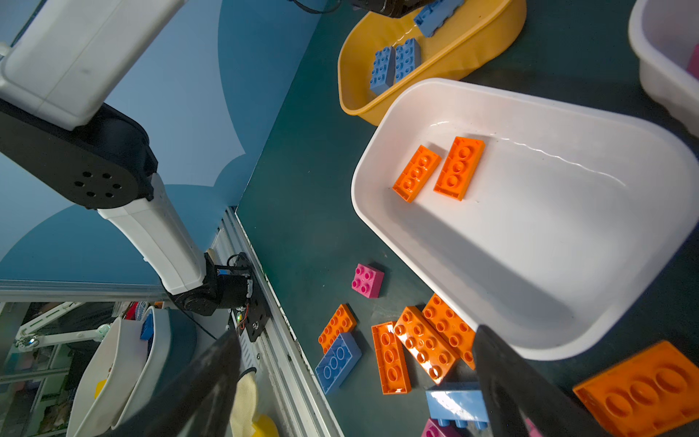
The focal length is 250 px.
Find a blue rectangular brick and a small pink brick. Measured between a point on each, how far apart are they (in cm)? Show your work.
Blue rectangular brick: pixel (340, 358), depth ~ 30.6 cm
Small pink brick: pixel (367, 281), depth ~ 31.3 cm
Offset in the image plane ~ 9.5 cm
Depth offset = 31.3 - 30.6 = 0.7 cm
Straight-line distance = sqrt(offset in the image plane**2 + depth offset**2) = sqrt(9.5**2 + 0.7**2) = 9.5 cm
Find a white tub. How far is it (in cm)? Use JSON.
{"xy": [573, 217], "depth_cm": 20.6}
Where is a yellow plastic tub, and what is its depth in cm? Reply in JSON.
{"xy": [481, 29], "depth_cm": 24.7}
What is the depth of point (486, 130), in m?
0.270
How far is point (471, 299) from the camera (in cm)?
21.6
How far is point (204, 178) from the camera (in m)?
0.682
